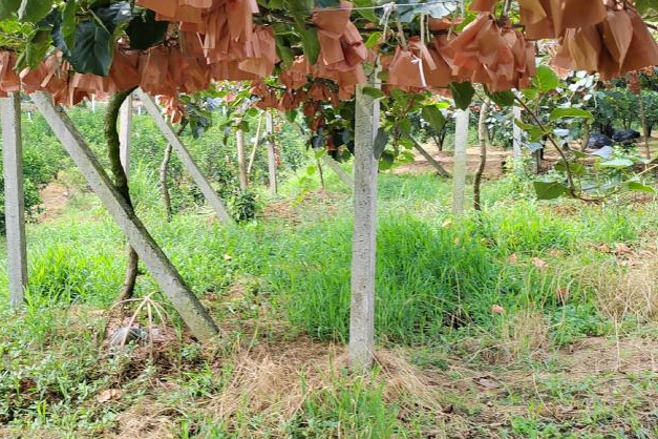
how long is the thing, the wooden stake located at (x=365, y=234)
Use m. Leave out the unit.
1.62
